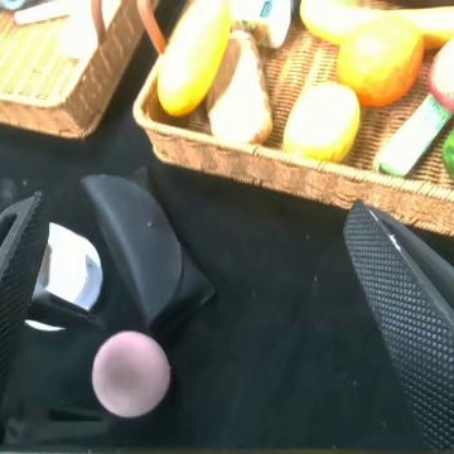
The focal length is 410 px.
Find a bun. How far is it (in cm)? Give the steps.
Location: (131, 371)
Edge pixels: (131, 331), (131, 418)
Size in the image = 418 - 331 = 87 px
Physical size ≈ 7.0 cm
Distance from the camera = focal length · physical size / size in the image = 410 · 7.0 / 87 = 33.0 cm
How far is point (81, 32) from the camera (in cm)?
54.6
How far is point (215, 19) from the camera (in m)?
0.380
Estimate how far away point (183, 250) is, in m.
0.388
